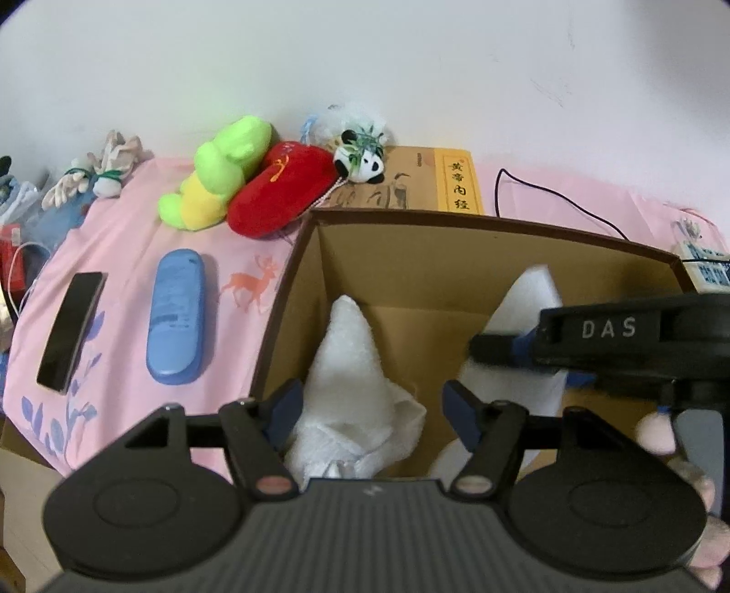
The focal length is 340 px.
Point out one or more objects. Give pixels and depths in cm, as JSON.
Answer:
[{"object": "pink cloth", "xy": [123, 255], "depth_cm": 35.1}, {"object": "book", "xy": [424, 182], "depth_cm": 40.8}, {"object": "hard blue remote", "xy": [175, 315], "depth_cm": 27.7}, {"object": "box", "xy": [410, 255], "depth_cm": 24.8}, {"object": "small panda", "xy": [362, 160], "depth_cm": 38.0}]

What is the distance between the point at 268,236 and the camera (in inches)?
15.15

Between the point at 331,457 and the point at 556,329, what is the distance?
138 millimetres

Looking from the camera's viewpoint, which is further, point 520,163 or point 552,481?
point 520,163

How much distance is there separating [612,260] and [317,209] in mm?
235

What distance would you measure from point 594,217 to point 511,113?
0.186m

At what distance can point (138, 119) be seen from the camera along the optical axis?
40.7 cm

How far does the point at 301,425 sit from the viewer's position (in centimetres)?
18.7

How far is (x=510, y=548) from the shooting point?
41 mm

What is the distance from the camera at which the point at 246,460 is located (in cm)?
6.4

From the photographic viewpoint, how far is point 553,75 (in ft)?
1.079

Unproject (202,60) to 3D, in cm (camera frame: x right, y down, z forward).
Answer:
(-24.6, -34.3, 34.0)

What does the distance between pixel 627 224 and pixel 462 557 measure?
52.5 centimetres

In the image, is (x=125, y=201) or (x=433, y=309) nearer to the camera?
(x=433, y=309)

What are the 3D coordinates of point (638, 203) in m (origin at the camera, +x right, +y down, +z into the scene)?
(0.440, -0.167, 0.425)

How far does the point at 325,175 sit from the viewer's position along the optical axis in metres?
0.376

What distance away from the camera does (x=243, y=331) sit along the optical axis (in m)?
0.315

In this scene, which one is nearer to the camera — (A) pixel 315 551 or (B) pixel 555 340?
(A) pixel 315 551
